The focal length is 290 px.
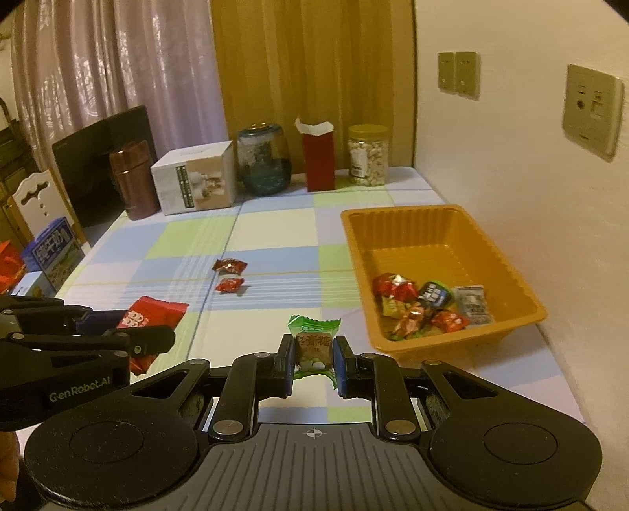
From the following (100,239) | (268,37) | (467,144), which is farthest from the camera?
(100,239)

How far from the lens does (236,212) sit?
640 mm

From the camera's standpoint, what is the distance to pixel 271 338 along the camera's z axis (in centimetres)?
35.9

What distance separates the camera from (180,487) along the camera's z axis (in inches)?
1.49

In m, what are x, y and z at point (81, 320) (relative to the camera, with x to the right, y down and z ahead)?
(-0.145, 0.030, 0.143)

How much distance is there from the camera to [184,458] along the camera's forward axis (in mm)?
45

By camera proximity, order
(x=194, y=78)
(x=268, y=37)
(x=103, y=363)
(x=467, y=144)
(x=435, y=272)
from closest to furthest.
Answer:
(x=103, y=363)
(x=435, y=272)
(x=467, y=144)
(x=268, y=37)
(x=194, y=78)

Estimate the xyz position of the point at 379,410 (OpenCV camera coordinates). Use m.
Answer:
(0.016, 0.033, 0.064)

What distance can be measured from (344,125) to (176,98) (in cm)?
117.4

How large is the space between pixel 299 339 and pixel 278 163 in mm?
592

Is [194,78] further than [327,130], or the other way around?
[194,78]

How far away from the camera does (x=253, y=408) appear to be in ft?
0.21

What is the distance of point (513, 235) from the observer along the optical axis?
1.210ft

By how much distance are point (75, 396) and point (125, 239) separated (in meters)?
0.64

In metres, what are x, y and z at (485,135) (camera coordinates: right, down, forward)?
(0.293, -0.232, 0.397)

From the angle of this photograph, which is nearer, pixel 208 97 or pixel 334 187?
pixel 334 187

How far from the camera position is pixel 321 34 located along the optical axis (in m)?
0.55

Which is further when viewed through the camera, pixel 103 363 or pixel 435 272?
pixel 435 272

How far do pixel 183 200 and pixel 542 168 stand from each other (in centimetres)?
70.9

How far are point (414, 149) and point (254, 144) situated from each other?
0.44 meters

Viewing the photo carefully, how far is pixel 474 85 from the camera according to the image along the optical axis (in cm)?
37.7

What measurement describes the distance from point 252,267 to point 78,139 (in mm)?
875

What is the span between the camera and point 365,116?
685mm
